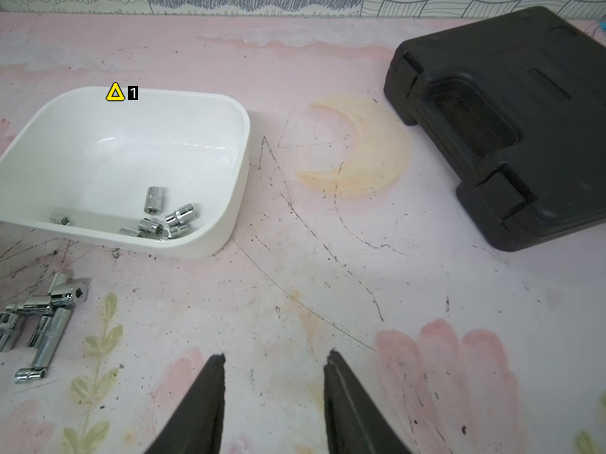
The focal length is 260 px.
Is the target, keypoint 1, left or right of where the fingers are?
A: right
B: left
B: left
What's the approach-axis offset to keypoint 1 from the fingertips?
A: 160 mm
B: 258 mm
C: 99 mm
B: 258 mm
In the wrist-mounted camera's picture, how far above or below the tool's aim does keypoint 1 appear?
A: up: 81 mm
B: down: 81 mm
A: up: 81 mm
